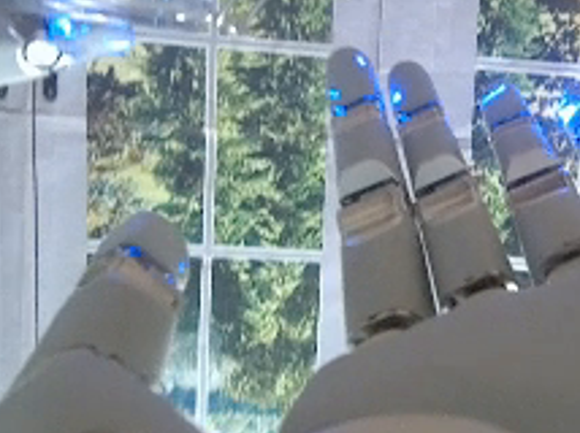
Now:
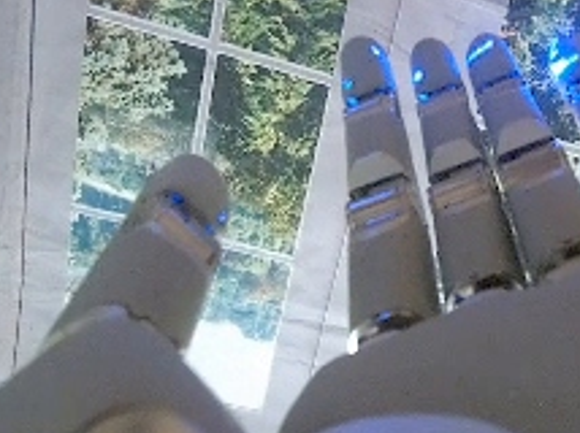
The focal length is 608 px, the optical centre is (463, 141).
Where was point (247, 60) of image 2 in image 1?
[241, 257]
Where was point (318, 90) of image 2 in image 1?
[311, 267]
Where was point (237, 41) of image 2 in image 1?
[228, 241]
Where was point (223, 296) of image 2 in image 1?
out of view
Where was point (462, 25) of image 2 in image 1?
hidden
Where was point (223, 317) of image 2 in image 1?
out of view
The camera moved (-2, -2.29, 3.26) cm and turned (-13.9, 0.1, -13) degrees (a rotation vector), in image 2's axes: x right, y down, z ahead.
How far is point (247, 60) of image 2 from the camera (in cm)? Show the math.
Match in image 1: (241, 257)
Lens distortion: small, but non-square pixels can throw off triangulation
Depth: about 58.5 cm
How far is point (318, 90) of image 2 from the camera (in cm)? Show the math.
Match in image 1: (311, 267)
Lens distortion: small, but non-square pixels can throw off triangulation
Depth: about 59.8 cm
